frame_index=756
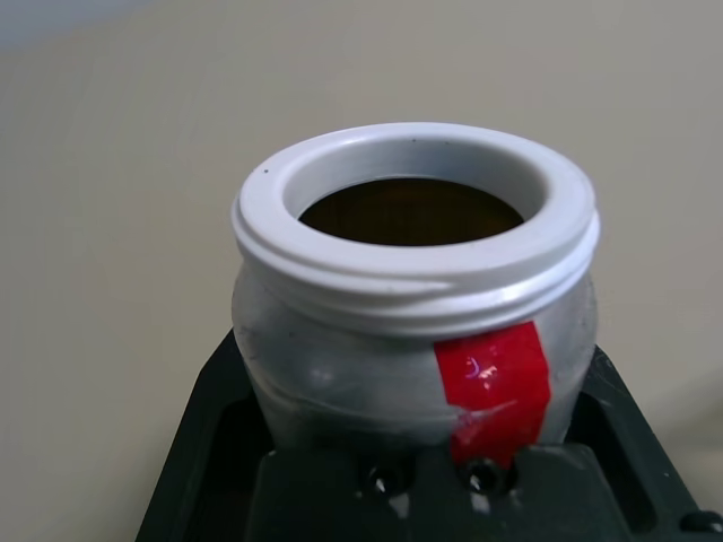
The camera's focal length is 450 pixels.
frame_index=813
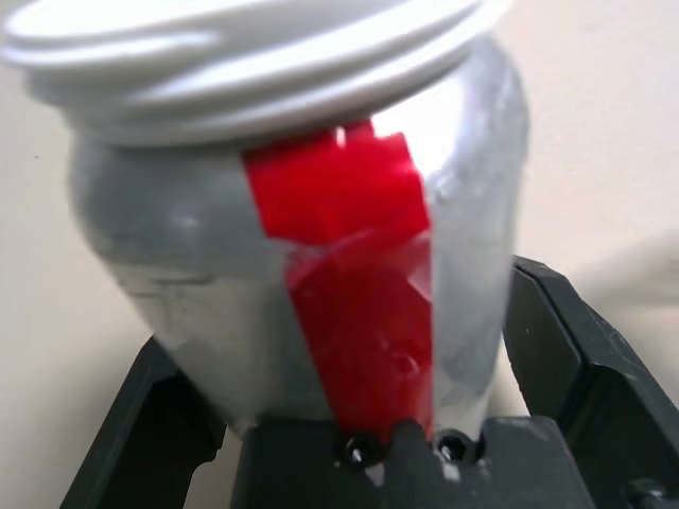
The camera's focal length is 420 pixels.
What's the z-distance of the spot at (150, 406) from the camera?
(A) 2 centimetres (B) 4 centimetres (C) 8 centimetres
(C) 8 centimetres
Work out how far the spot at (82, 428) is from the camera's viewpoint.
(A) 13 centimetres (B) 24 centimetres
(A) 13 centimetres
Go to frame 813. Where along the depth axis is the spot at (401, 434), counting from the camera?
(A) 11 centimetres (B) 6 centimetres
(B) 6 centimetres
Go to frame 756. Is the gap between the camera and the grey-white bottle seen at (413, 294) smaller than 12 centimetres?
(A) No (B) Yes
(B) Yes
